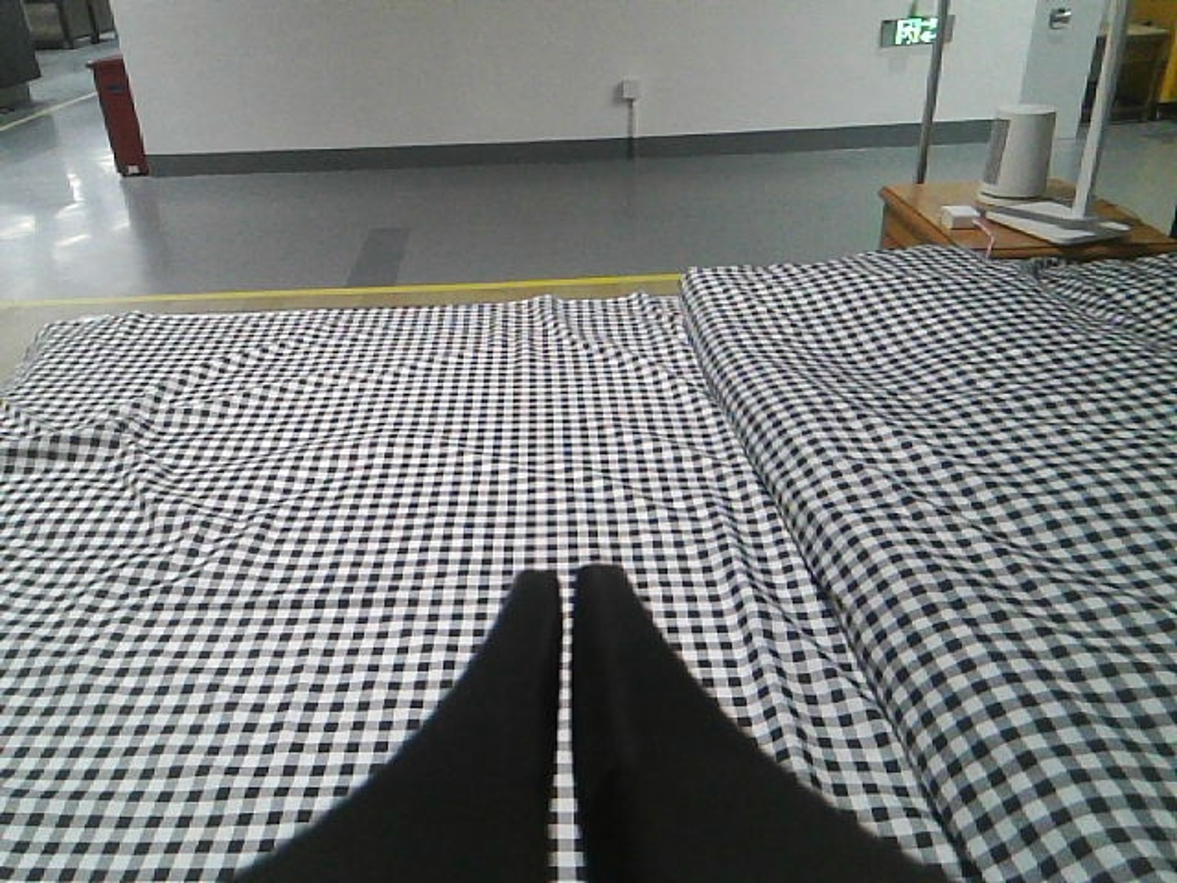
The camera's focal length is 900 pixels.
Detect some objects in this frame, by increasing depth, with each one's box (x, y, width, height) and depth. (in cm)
- checkered tablecloth: [684, 248, 493, 635]; 85.1 cm
- checkered tablecloth: [0, 294, 962, 587]; 88.0 cm
- white cylindrical device: [978, 105, 79, 94]; 180.1 cm

